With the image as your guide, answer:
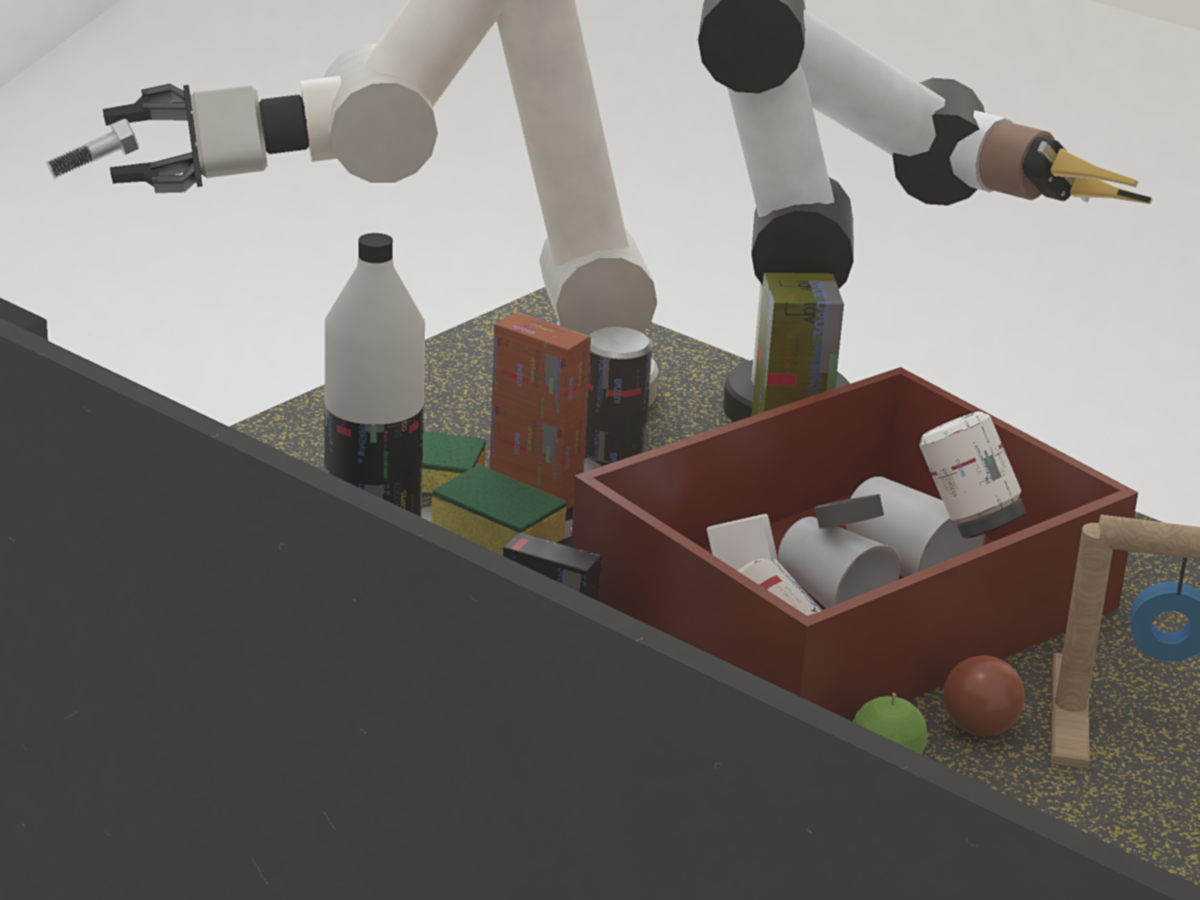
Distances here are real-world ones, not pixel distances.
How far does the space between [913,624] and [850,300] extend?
3066 mm

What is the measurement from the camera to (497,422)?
243.2cm

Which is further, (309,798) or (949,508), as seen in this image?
(949,508)

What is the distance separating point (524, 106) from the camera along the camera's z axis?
2.479 meters

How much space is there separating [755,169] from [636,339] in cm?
20.2

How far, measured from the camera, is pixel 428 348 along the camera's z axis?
2.740 meters

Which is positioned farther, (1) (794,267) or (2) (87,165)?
(2) (87,165)

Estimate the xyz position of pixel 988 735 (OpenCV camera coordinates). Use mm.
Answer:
(321, 236, 2123)

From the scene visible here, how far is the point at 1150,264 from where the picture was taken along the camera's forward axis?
5.402 meters

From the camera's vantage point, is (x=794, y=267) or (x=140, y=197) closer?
(x=794, y=267)

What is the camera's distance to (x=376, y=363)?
7.260ft

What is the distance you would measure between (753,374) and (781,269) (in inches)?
5.84

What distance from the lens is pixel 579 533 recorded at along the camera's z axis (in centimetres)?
226.7

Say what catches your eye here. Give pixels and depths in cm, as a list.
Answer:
- ball (984,696): 210.0 cm
- jar (973,474): 223.0 cm

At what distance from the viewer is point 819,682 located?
2087mm

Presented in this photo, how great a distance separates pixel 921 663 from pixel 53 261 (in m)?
3.312

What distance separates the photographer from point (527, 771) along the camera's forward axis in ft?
5.633

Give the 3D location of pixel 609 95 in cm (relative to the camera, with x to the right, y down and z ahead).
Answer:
(2.3, -84.8, 614.4)
